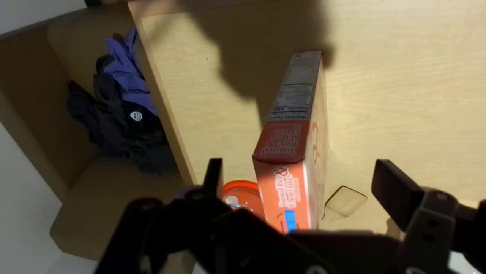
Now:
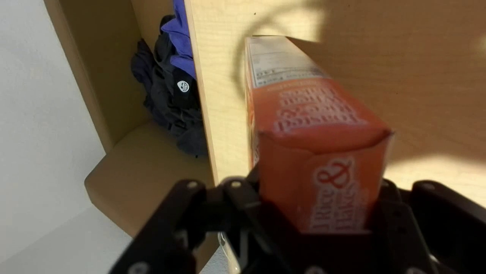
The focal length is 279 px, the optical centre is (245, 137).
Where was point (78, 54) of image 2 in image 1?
[13, 111]
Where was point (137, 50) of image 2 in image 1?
[69, 92]
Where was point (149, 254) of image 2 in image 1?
on the gripper
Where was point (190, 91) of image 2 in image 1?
[144, 119]
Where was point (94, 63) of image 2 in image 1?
[32, 115]
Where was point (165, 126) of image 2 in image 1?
[121, 156]
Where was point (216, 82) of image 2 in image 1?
[183, 108]
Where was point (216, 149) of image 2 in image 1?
[191, 158]
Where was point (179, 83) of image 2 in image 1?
[132, 114]
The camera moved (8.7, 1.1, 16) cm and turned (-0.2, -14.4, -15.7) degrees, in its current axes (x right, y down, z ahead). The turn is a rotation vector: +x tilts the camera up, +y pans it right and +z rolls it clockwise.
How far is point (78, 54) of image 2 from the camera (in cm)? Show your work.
Match in image 1: (13, 111)
Lens distortion: small
Corrected for the turn = (13, 111) rotated by (0.2, 14.4, 15.7) degrees = (125, 70)
Parallax in x = 125 - 78 = 47 px
Pixels from centre = 125 - 245 = -120 px
Depth = (focal length * move right - pixels from centre * move ahead) / parallax = (279 * 8.7 - (-120) * 16) / 47 = (2427.3 - (-1920)) / 47 = 4347.3 / 47 = 92.5 cm
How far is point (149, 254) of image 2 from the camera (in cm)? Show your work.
Match in image 1: it moves with the camera, so can't triangulate
Depth ~ 8.3 cm
